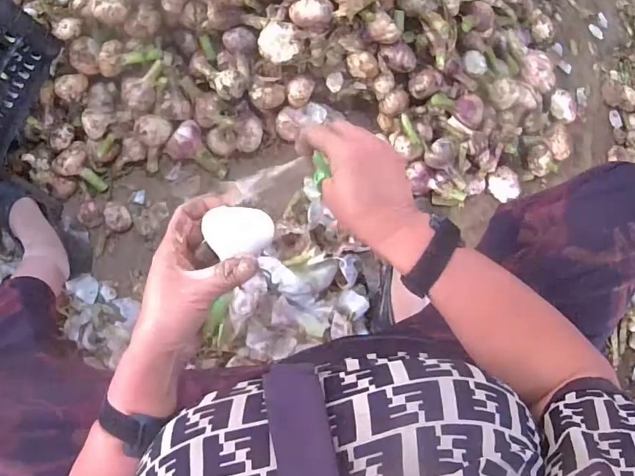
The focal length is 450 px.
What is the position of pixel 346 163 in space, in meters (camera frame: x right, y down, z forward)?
(0.024, -0.058, 0.350)

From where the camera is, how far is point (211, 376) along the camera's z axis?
0.439m

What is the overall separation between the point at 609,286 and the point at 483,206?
37.7cm

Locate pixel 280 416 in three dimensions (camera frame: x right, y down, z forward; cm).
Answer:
(-1.9, 10.7, 25.4)

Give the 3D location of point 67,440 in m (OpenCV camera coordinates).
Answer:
(-0.201, 0.175, 0.304)

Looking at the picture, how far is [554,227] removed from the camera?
431mm

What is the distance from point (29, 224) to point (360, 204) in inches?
20.11

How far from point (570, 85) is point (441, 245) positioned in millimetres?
707

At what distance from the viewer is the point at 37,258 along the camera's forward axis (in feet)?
1.747

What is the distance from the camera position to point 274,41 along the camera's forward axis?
0.566 m

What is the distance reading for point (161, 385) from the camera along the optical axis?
12.33 inches

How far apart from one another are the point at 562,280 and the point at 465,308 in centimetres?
16.5

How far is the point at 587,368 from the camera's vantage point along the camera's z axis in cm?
29.2

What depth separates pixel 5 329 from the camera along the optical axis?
365mm

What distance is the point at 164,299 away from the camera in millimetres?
318

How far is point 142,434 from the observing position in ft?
0.960
